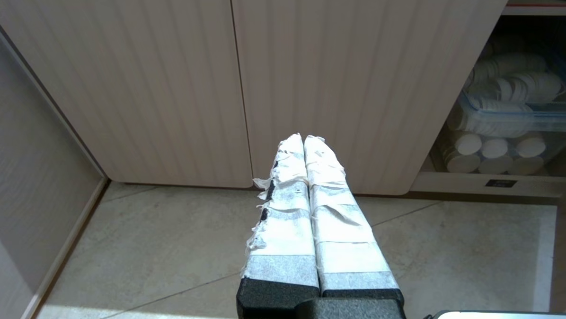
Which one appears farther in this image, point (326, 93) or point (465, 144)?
point (465, 144)

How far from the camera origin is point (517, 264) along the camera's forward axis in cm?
77.8

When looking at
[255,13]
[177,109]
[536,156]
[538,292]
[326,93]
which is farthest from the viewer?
[536,156]

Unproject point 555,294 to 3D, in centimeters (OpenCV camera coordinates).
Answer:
(64.6, 31.9, 73.1)

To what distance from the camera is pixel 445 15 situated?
0.49 meters

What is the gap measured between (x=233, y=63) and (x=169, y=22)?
0.12 meters

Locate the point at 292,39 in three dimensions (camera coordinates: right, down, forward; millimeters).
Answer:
(16, -207, 537)

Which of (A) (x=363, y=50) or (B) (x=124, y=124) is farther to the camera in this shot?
(B) (x=124, y=124)

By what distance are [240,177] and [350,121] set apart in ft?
1.11

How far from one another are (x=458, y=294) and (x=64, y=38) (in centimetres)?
99.8

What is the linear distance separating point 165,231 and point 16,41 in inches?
20.89

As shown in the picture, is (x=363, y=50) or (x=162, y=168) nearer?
(x=363, y=50)

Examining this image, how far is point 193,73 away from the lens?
600 mm

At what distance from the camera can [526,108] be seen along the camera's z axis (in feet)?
2.41

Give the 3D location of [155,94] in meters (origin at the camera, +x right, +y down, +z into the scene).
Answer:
(-0.266, -0.136, 0.643)

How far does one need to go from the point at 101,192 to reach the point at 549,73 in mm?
1291

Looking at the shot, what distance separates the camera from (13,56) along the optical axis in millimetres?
624

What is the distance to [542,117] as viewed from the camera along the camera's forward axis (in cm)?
69.0

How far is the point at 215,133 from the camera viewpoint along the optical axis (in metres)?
0.72

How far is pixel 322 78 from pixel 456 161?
0.49 meters

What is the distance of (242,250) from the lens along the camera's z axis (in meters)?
0.80

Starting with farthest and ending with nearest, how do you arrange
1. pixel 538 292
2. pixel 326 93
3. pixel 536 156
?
pixel 536 156
pixel 538 292
pixel 326 93

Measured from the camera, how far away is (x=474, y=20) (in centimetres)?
49.8
